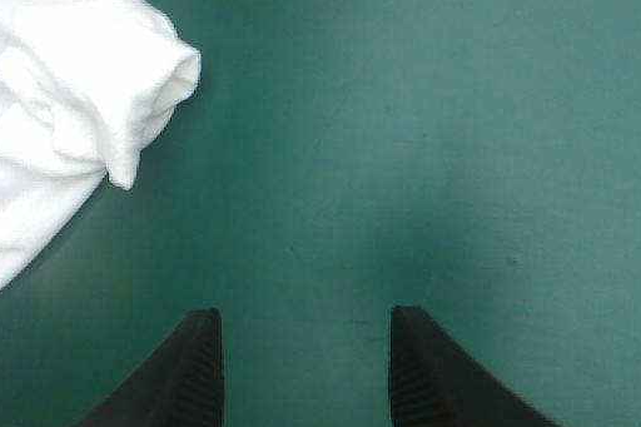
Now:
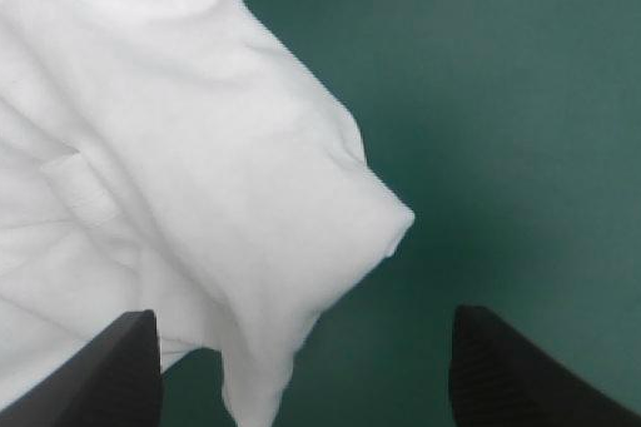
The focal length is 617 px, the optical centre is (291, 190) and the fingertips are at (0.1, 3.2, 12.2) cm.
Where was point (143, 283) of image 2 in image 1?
[56, 130]
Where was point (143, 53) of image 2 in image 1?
out of view
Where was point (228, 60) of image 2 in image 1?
out of view
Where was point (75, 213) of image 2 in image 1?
[11, 89]
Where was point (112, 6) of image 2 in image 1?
out of view
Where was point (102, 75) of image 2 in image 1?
[14, 9]
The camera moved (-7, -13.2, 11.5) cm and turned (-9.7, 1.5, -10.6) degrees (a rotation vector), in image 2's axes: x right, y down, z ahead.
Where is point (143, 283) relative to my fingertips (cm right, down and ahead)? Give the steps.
Match in image 1: (56, 130)
Lens distortion: small
Corrected for the turn = (56, 130) rotated by (9.7, -1.5, 10.6) degrees = (54, -25)
Shift in y = -25 − 283 = -308 px
Pixels from centre = -25 − 190 = -215 px
Depth = (focal length × move down − pixels from centre × move ahead) / shift = (617 × (-13.2) − (-215) × 11.5) / (-308) = (-8144.4 − (-2472.5)) / (-308) = -5671.9 / (-308) = 18.4 cm
Right of the camera = (x − centre x) × depth / focal length = (143 − 291) × 18.4 / 617 = -4.4 cm
Down from the camera = (y − centre y) × depth / focal length = (283 − 190) × 18.4 / 617 = 2.8 cm
Offset = (right, down, depth) − fingertips = (-4.4, 2.8, 18.4) − (0.1, 3.2, 12.2) = (-4.5, -0.4, 6.2) cm
Between the fingers? no
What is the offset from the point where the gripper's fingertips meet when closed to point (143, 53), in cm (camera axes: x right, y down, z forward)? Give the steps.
Match in image 1: out of view, so can't triangulate
Depth ≈ 17.1 cm
Right of the camera = (x − centre x) × depth / focal length = (143 − 291) × 17.1 / 617 = -4.1 cm
Down from the camera = (y − centre y) × depth / focal length = (53 − 190) × 17.1 / 617 = -3.8 cm
Offset = (right, down, depth) − fingertips = (-4.1, -3.8, 17.1) − (0.1, 3.2, 12.2) = (-4.2, -7.0, 4.9) cm
Between the fingers? no
